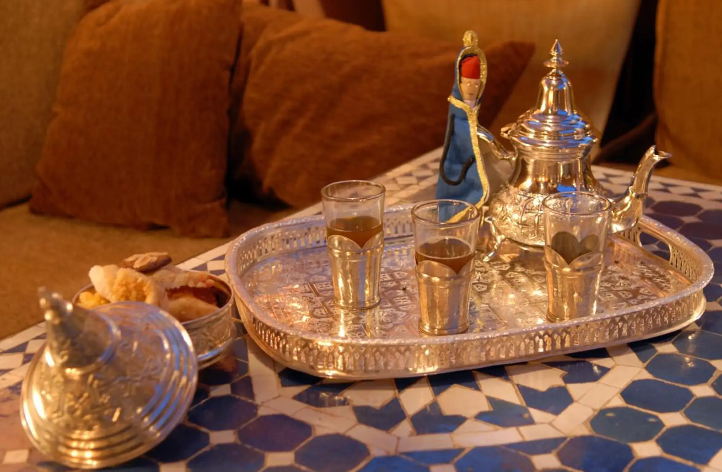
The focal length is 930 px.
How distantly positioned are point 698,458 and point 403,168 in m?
0.85

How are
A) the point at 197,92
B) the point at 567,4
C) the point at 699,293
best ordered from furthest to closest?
1. the point at 567,4
2. the point at 197,92
3. the point at 699,293

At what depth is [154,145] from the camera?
176 cm

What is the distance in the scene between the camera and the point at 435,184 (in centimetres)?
142

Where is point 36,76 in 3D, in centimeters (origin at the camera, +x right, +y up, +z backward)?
(-67, 33, -192)

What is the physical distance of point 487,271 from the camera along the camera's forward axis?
105cm

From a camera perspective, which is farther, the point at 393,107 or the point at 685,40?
the point at 685,40

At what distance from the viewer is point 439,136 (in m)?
1.74

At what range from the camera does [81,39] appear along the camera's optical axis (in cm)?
187

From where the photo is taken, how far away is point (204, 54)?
1.77 meters

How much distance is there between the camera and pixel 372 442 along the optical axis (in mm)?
768

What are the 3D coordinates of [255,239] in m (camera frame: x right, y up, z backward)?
(-0.13, 0.00, -1.10)

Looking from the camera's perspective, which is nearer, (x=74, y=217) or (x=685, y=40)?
(x=74, y=217)

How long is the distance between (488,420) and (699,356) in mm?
238

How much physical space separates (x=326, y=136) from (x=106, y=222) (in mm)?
472

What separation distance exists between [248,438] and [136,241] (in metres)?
1.05

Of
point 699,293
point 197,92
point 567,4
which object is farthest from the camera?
point 567,4

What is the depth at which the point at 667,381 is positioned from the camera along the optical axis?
2.78ft

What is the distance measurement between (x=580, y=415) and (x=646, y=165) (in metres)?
0.38

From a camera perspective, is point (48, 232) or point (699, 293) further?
point (48, 232)

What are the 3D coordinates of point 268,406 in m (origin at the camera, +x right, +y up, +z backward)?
(-0.08, -0.15, -0.82)

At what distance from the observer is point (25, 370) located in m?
0.90

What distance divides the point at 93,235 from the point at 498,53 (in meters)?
0.87
